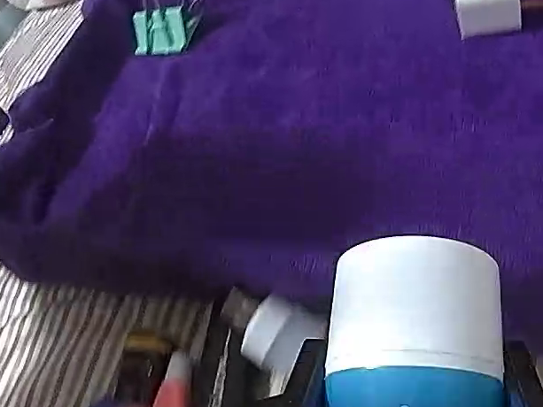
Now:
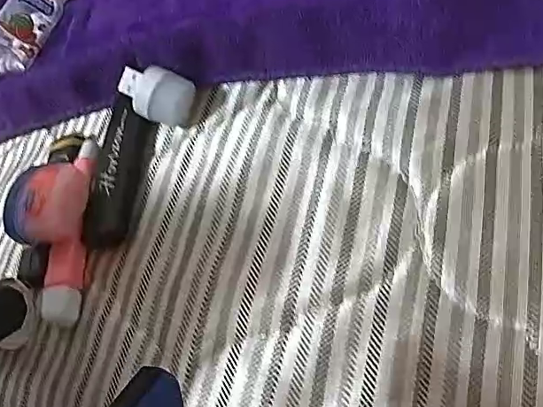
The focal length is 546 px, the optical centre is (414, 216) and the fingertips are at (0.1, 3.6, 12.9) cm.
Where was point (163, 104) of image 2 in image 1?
[284, 355]
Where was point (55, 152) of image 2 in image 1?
[134, 353]
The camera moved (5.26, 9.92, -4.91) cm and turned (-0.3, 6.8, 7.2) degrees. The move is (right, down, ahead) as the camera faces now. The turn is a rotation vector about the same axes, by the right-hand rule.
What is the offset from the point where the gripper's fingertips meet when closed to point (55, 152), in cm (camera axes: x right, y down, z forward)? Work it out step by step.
Match in image 1: (134, 353)
Lens distortion: too large to triangulate
Estimated depth ≈ 22.7 cm
Right of the camera ≈ -17.8 cm
Down from the camera ≈ -3.2 cm
From the fingertips = (right, down, depth) − fingertips = (-17.8, -3.2, 22.7) − (0.1, 3.6, 12.9) = (-17.9, -6.8, 9.8) cm
Between the fingers? no
